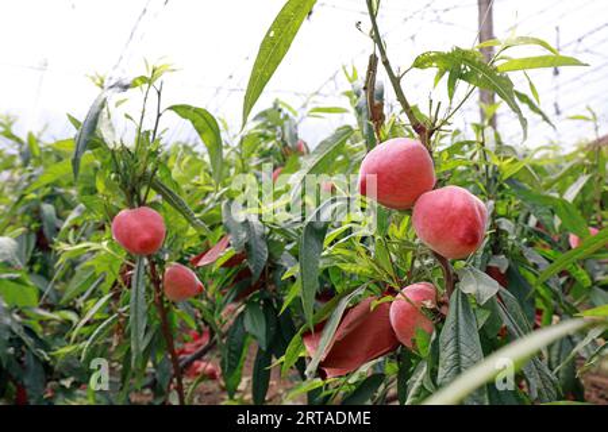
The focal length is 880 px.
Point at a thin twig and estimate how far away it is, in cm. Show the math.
Position in the image: (166, 331)
Edges: (150, 259), (184, 404)
Span in the image = sqrt((184 - 150)**2 + (404 - 259)**2) = 149 px
Real span ~ 22.8 cm
Depth = focal length * real span / span in the image = 880 * 22.8 / 149 = 134.7 cm
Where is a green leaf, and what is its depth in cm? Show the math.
Position in the image: (505, 353)
Edges: (424, 404), (604, 323)
Span in the image = sqrt((604 - 424)**2 + (404 - 323)**2) = 197 px
Real span ~ 11.3 cm
Depth = focal length * real span / span in the image = 880 * 11.3 / 197 = 50.5 cm
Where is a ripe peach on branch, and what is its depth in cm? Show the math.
Position in the image: (397, 173)
Edges: (360, 189), (430, 158)
Span in the image = sqrt((430 - 360)**2 + (189 - 158)**2) = 77 px
Real span ~ 7.3 cm
Depth = focal length * real span / span in the image = 880 * 7.3 / 77 = 83.4 cm
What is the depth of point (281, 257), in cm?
139.1
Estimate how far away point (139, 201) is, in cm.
130.7
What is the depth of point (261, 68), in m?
0.797
